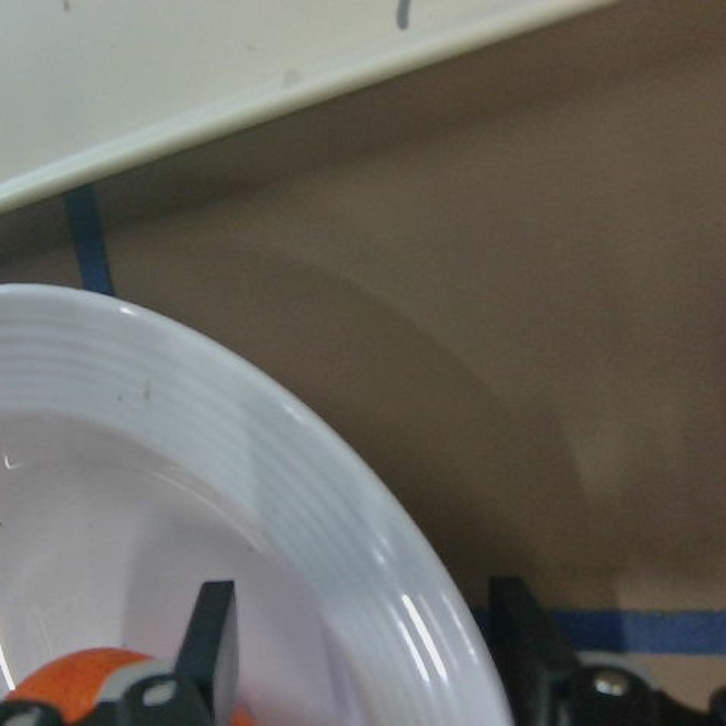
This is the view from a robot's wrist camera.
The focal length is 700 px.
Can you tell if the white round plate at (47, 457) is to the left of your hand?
yes
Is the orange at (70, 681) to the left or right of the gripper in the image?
left
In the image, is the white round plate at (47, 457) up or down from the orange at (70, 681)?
up
